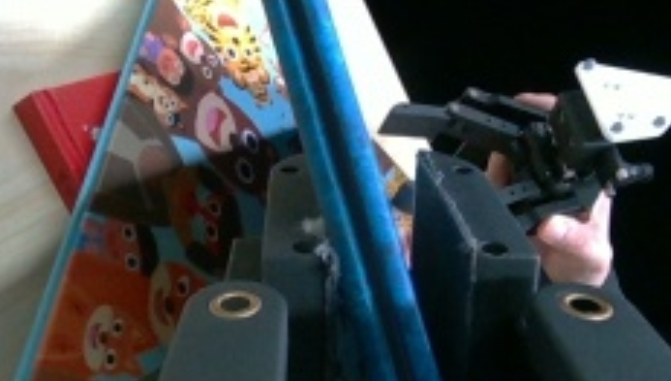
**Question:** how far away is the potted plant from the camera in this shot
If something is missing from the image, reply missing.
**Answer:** missing

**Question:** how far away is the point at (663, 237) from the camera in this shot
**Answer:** 1.261 m

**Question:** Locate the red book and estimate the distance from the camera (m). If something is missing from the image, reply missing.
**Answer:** (56, 126), 0.215 m

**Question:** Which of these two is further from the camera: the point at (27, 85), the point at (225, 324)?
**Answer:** the point at (27, 85)

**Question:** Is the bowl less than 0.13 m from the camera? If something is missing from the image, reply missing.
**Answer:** missing

